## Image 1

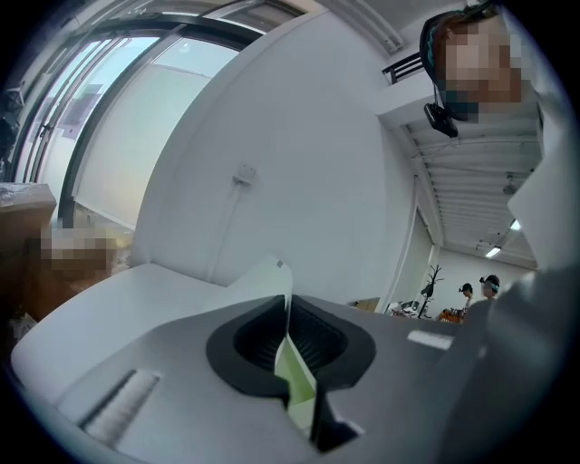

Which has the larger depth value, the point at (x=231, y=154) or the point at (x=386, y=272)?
point at (x=386, y=272)
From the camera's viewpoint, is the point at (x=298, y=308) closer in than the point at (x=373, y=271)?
yes
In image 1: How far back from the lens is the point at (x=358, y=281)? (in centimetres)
103.8
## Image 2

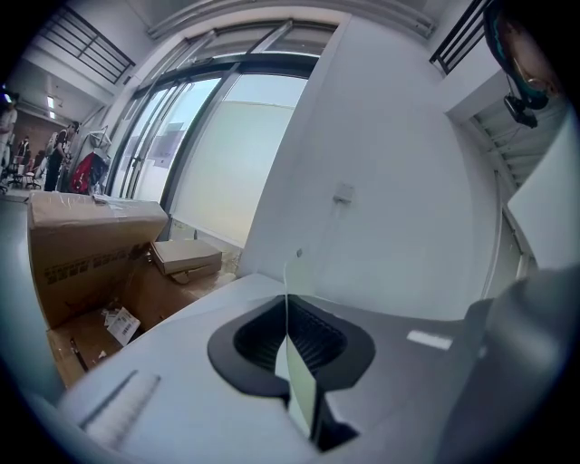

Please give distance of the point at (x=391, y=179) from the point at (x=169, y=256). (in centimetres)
107.0
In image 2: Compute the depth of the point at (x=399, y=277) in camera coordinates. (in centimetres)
61.2
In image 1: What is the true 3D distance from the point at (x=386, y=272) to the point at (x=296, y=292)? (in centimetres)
118.6
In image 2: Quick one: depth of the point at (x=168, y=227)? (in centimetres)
106.5
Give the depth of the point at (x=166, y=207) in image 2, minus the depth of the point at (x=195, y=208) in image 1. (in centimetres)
51.0
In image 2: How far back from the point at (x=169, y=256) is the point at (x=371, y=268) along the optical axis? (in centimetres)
21.7
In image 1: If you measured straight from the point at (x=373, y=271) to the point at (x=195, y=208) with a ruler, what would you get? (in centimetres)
142.8
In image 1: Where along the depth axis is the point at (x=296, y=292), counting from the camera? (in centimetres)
76.5
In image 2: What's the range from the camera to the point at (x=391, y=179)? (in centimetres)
61.0
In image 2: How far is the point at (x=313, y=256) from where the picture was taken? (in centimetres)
64.1
